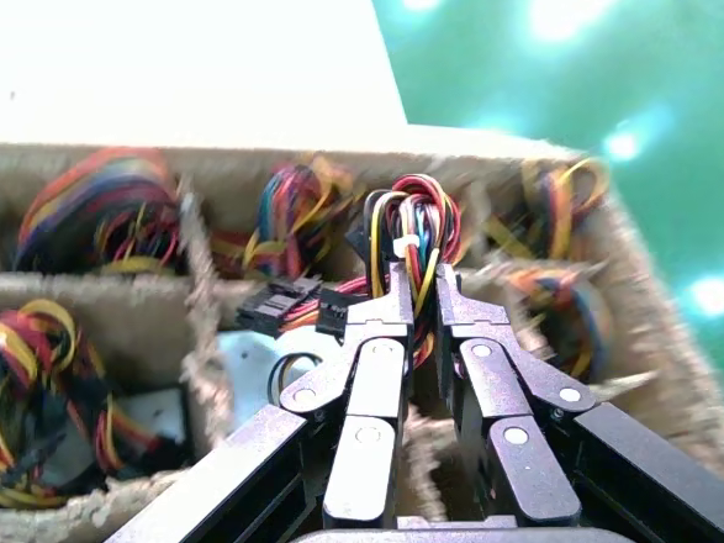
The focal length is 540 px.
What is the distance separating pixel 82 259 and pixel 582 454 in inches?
10.12

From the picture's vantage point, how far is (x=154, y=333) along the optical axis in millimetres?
285

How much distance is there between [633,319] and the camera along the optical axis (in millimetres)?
350

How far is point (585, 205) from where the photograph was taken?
0.368 meters

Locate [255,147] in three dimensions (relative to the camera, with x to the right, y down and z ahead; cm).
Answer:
(-5.6, -6.5, 28.7)

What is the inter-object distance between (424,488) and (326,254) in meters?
0.145

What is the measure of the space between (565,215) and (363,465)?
30.3cm

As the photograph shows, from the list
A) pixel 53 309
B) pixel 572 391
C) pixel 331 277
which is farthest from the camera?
pixel 331 277

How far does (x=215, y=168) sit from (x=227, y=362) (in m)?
0.102

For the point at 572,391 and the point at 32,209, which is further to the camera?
the point at 32,209

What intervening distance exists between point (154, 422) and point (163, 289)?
103 mm

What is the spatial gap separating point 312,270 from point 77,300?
0.128m

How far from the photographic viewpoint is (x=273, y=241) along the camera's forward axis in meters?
0.288

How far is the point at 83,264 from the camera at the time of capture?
275mm

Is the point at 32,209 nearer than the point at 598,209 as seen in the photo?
Yes

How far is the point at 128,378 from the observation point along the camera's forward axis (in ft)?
1.023

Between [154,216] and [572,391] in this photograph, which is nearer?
[572,391]

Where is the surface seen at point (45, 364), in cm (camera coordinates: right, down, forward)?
(-13.4, 4.0, 23.3)

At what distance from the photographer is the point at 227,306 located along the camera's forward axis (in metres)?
0.273

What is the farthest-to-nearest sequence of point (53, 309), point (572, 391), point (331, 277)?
1. point (331, 277)
2. point (53, 309)
3. point (572, 391)

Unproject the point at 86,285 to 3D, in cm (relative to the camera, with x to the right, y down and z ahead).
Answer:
(-12.6, 0.7, 25.2)

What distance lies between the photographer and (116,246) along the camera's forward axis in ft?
0.924

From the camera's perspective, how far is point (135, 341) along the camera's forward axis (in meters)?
0.286
